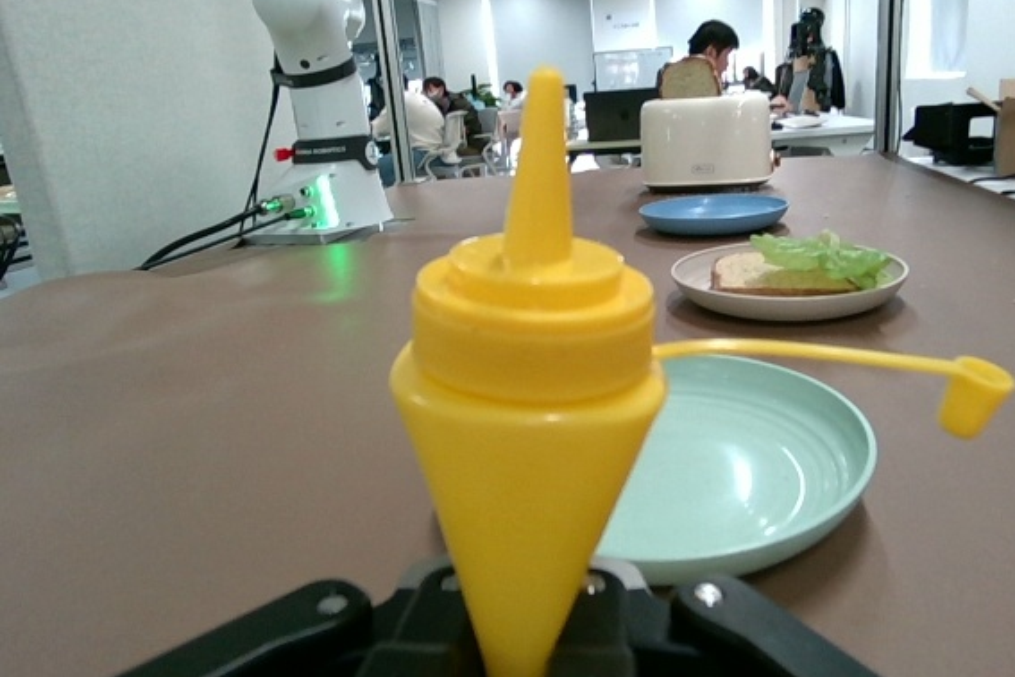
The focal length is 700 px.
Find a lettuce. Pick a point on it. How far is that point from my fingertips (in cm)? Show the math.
Where the fingertips would meet: at (531, 532), depth ≈ 16.4 cm
Lettuce: at (826, 251), depth ≈ 54.4 cm
Forward = object depth − fingertip depth = 54.4 − 16.4 = 38.0 cm
Right of the fingertips ≈ 20.7 cm
Down from the fingertips ≈ -8.2 cm
Distance = √(forward² + right² + down²) = √(38.0² + 20.7² + (-8.2)²) = 44.0 cm
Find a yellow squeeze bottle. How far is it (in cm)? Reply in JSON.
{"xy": [527, 384], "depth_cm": 9.3}
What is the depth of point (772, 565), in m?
0.25
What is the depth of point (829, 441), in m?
0.34
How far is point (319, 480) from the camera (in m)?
0.36
